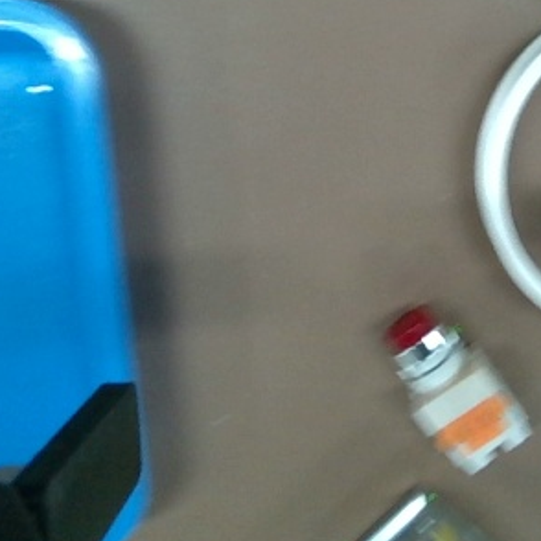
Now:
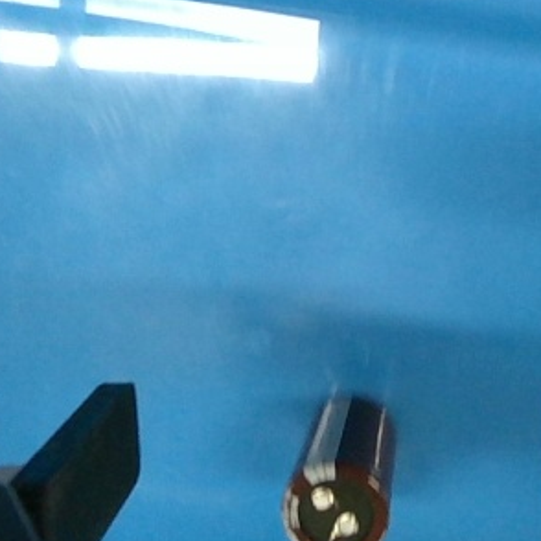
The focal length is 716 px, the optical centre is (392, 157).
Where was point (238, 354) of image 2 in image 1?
out of view
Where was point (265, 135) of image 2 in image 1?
out of view
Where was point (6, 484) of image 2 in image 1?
on the gripper
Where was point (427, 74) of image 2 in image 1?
out of view
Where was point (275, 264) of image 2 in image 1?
out of view
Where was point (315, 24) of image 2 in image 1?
out of view
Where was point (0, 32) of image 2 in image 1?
out of view
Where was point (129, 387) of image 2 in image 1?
on the gripper
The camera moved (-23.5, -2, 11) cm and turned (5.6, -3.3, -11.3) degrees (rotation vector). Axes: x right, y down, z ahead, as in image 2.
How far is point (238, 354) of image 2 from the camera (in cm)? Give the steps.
Same point in image 1: out of view, so can't triangulate
Depth by eye ≈ 24.4 cm
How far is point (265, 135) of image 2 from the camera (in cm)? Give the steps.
Same point in image 1: out of view, so can't triangulate
Depth by eye ≈ 23.8 cm
